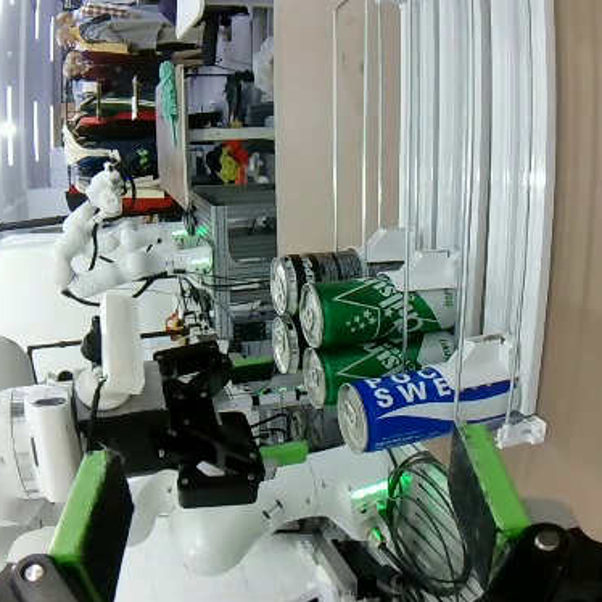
(1) What's the distance from my viewpoint to the green can near (x=356, y=311) (inches)? A rough figure will do.
Solution: About 18in.
(2) How wide does the hand have to open to take the green can near (x=356, y=311) (inches)? A rough figure will do.
Solution: About 2in.
(3) How far would I have to move to get from the green can near (x=356, y=311) to the rack near (x=446, y=113) in a straight line (inches)? A rough figure will do.
Solution: About 8in.
(4) What's the real length of the green can near (x=356, y=311), longest dimension (inches)? A rough figure will do.
Solution: About 5in.
